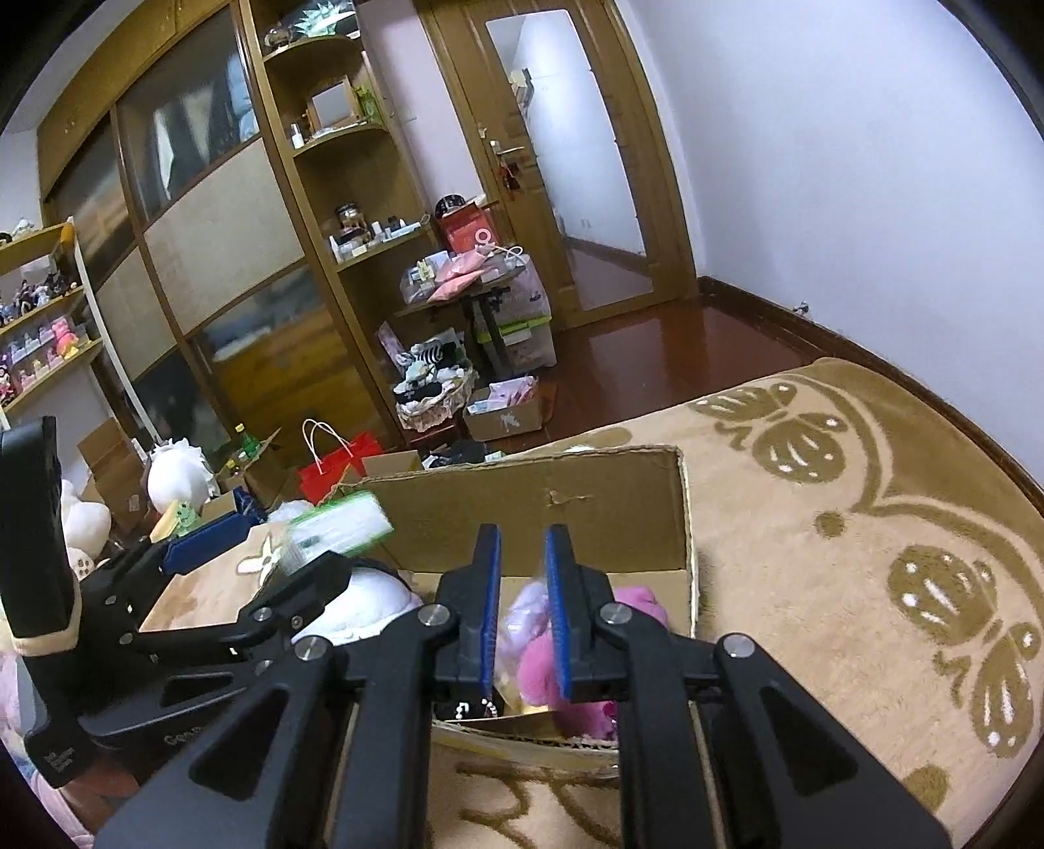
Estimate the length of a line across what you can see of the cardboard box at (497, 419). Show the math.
True size ≈ 23.9 cm
Edge pixels: (467, 426), (542, 410)
Size in the image = √((542 − 467)² + (426 − 410)²) = 77 px
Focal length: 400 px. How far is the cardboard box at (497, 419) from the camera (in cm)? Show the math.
Depth = focal length × true size ÷ size in the image = 400 × 23.9 ÷ 77 = 124.2 cm
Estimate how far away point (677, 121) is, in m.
1.353
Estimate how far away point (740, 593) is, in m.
0.213
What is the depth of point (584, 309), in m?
1.917
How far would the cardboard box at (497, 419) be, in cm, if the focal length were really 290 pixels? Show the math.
Depth = focal length × true size ÷ size in the image = 290 × 23.9 ÷ 77 = 90.0 cm
